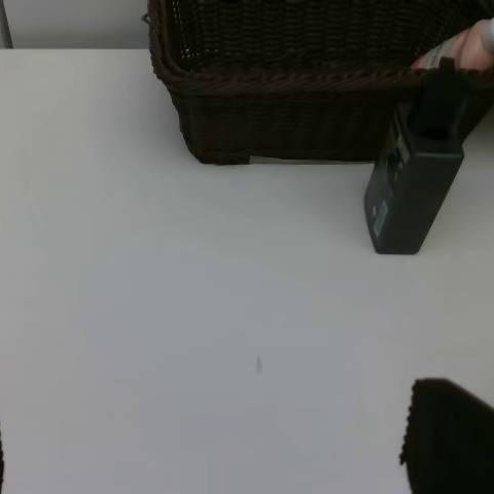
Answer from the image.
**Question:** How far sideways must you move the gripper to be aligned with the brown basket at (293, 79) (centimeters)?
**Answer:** Best guess: 8 cm to the right.

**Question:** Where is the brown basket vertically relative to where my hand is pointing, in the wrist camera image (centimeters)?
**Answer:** Go 1 cm up.

